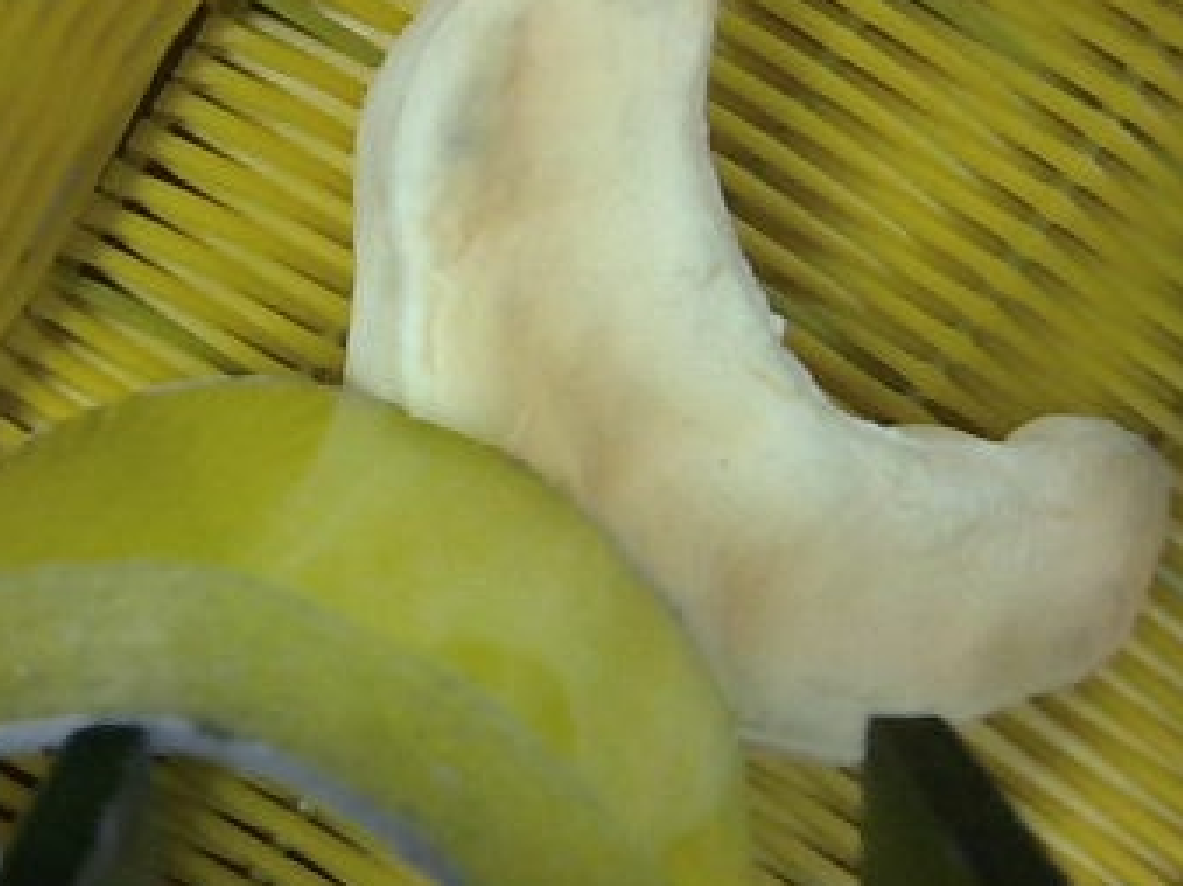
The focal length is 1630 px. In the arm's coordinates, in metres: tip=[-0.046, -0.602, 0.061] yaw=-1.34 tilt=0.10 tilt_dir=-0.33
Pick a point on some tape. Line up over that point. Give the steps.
Tape: pixel (348, 607)
Spot straight below the gripper: (502, 797)
Offset right in the picture ≈ -0.015 m
Offset up in the picture ≈ 0.024 m
Picture right, in the arm's axes = (cos(yaw), sin(yaw)) = (cos(-1.34), sin(-1.34)) = (0.229, -0.973)
Picture up, in the arm's axes = (-sin(yaw), cos(yaw)) = (0.973, 0.229)
Move = offset right × picture right + offset up × picture up = -0.015 × (0.229, -0.973) + 0.024 × (0.973, 0.229) = (0.020, 0.020) m
Target = tip + move = (-0.046, -0.602) + (0.020, 0.020) = (-0.026, -0.582) m
Length of the move = √(0.020² + 0.020²) = 0.028 m
Lined up already (within 0.02 m)? 0.028 ≥ 0.02, so no
